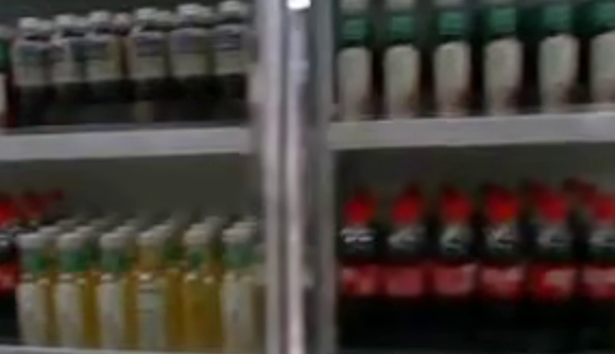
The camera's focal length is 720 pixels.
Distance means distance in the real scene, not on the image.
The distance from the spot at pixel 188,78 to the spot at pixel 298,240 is 353 mm.
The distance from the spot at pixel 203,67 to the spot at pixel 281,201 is 303 mm.
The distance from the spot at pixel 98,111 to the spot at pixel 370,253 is 518 mm.
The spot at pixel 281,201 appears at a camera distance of 1002 mm.
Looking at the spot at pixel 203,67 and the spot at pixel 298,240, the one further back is the spot at pixel 203,67.
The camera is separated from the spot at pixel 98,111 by 1206 mm.
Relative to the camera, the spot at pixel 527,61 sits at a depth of 1115 mm.
